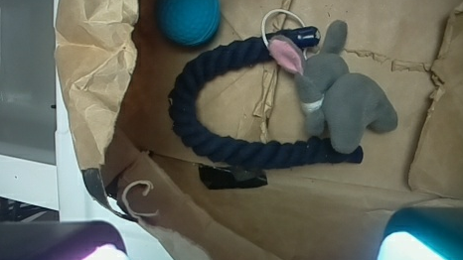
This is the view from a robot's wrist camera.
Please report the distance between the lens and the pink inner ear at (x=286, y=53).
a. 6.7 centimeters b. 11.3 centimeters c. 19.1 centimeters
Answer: c
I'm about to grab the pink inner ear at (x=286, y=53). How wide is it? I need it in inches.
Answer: 0.6 inches
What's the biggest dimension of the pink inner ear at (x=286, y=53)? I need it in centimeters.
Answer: 2.6 centimeters
